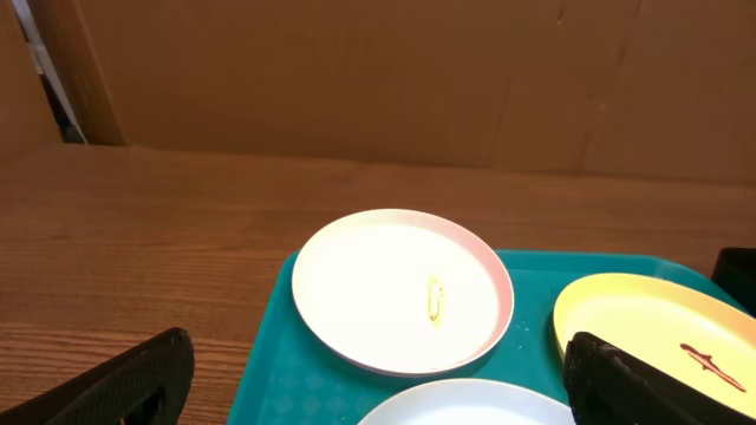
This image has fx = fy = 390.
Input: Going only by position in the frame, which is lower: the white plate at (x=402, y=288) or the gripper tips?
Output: The gripper tips are lower in the frame.
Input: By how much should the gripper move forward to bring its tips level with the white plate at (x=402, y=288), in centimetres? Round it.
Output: The fingertips would come level with the white plate at (x=402, y=288) after a forward move of 21 cm.
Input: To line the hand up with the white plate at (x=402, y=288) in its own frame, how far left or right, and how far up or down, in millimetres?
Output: To center the white plate at (x=402, y=288) on the tool axis, the gripper moves 20 mm to the right and 140 mm down.
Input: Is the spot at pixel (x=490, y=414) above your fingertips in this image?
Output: No.
